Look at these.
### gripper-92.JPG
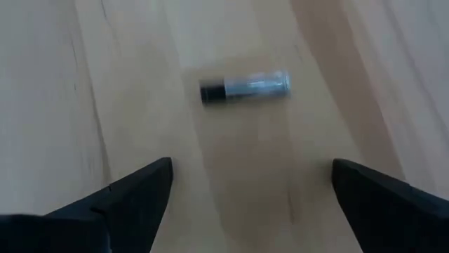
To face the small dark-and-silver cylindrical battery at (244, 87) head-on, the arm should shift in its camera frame up.
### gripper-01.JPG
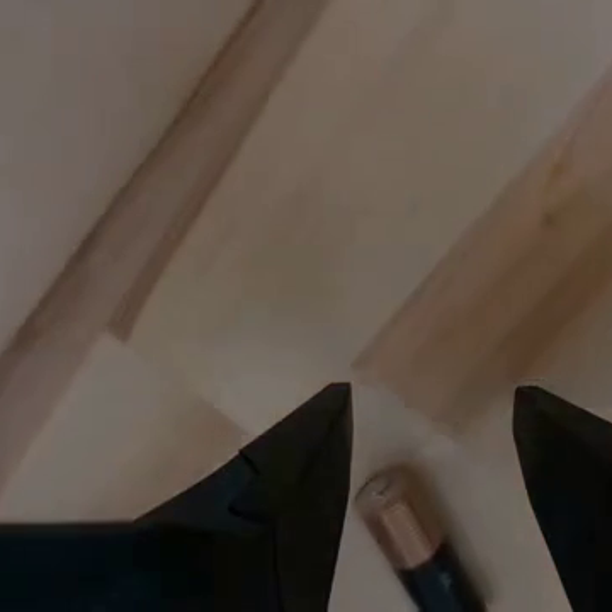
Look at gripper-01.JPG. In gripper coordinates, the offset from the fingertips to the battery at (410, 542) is 0.3 cm left, 3.7 cm down and 0.4 cm forward.
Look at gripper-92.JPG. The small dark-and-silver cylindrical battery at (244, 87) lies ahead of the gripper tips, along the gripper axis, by 1.9 cm.
